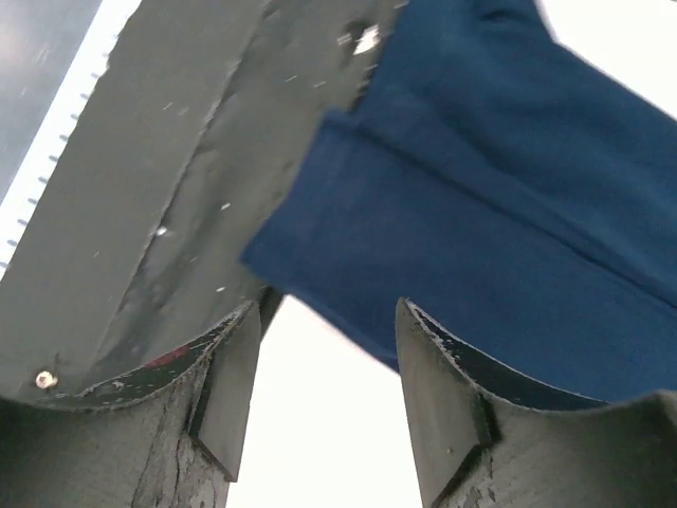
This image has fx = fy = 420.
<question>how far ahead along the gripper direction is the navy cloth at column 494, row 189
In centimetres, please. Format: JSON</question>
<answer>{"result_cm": 8.8}</answer>
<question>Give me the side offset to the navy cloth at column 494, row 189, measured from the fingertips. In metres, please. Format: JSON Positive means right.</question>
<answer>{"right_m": 0.087}</answer>
